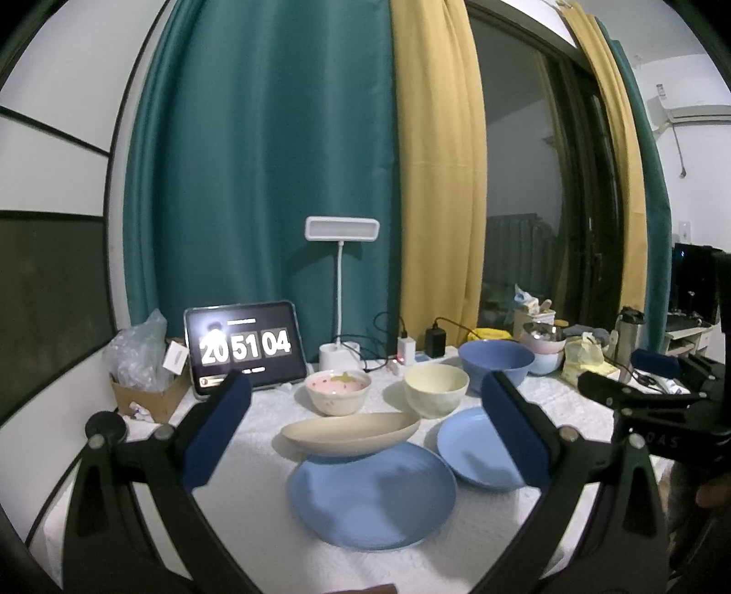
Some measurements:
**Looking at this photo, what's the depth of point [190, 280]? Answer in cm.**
55.3

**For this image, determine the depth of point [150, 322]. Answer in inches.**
16.1

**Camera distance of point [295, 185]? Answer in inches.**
22.9

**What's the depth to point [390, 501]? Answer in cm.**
26.9

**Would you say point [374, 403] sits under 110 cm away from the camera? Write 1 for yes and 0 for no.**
1

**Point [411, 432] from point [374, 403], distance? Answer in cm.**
21.7

